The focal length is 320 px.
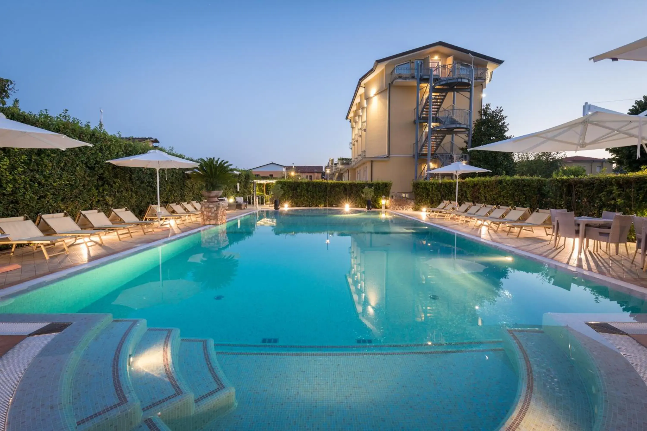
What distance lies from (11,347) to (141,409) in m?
1.30

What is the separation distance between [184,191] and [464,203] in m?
14.3

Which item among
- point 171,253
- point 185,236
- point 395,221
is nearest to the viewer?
point 171,253

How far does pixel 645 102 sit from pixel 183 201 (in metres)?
26.6

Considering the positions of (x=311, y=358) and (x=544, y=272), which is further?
(x=544, y=272)

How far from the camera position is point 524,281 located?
5457 millimetres

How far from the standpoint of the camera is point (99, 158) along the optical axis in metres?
9.58

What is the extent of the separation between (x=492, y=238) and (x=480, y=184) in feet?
24.6

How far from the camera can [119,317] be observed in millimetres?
3959

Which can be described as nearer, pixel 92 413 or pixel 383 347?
pixel 92 413

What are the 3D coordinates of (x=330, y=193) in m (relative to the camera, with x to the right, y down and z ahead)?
(0.51, -1.57, 23.36)

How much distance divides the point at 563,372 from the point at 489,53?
29235 millimetres

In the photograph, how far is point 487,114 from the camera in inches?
888

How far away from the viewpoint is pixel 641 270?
5453mm

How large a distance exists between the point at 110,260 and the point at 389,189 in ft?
61.3

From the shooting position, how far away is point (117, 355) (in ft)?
8.36

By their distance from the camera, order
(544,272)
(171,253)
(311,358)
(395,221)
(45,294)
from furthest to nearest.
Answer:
(395,221) → (171,253) → (544,272) → (45,294) → (311,358)

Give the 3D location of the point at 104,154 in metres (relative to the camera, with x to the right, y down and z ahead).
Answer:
(-6.66, -1.85, 9.78)

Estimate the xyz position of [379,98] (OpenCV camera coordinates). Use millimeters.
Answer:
(4576, -9677, 26516)

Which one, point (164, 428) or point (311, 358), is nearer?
point (164, 428)

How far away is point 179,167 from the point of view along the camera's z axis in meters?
12.0

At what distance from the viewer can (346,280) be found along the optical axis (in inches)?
223

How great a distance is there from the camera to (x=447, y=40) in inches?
952
